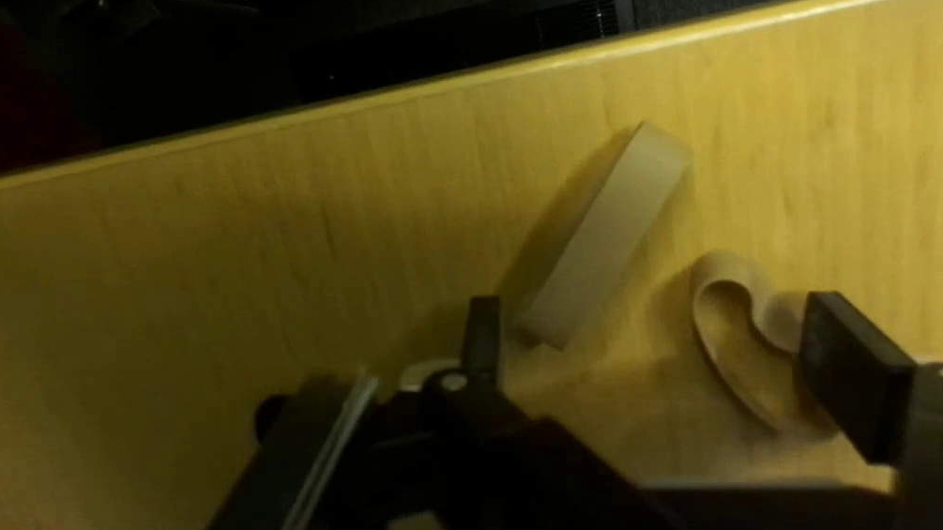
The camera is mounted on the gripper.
Query: What's the camera's distance to the tan strip at column 655, row 159?
A) 15.1 centimetres
B) 9.5 centimetres
Result: A) 15.1 centimetres
Query: Figure out the length of the tan strip at column 655, row 159.
A) 8.8 centimetres
B) 14.1 centimetres
C) 5.5 centimetres
Result: C) 5.5 centimetres
Query: Determine the physical width of the tan strip at column 655, row 159. Report lengths in cm.
Result: 1.4 centimetres.
